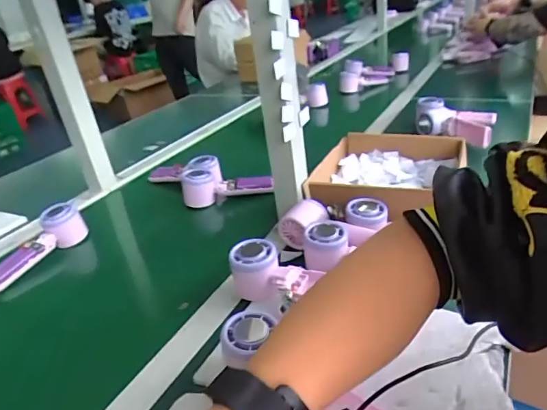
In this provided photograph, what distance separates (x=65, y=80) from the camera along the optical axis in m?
0.777

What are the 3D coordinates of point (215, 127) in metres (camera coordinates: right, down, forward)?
(-0.158, -0.211, 1.186)

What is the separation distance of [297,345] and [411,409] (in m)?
0.172

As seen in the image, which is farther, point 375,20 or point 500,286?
point 375,20

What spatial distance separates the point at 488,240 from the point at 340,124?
116.9cm

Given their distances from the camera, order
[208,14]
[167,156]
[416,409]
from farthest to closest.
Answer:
[208,14], [167,156], [416,409]

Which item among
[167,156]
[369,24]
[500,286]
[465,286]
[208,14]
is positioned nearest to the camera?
[500,286]

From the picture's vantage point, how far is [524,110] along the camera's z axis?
1.548m

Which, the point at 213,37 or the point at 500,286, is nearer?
the point at 500,286

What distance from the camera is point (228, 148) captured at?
4.170 feet

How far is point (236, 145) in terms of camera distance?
49.55 inches

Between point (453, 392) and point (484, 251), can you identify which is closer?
point (484, 251)

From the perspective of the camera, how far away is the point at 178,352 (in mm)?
480

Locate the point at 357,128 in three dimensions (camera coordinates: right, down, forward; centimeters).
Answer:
(28.9, -26.1, 147.5)

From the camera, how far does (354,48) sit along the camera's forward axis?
7.322ft

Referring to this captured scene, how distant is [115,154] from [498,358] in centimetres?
158.6

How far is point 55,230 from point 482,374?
0.616m

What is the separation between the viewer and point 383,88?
1.447 meters

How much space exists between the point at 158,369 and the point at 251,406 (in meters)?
0.258

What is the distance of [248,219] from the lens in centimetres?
75.5

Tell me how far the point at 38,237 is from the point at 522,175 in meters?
0.667

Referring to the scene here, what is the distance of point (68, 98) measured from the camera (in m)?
0.800

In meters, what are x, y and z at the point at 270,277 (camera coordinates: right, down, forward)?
(-0.003, 0.082, 0.497)
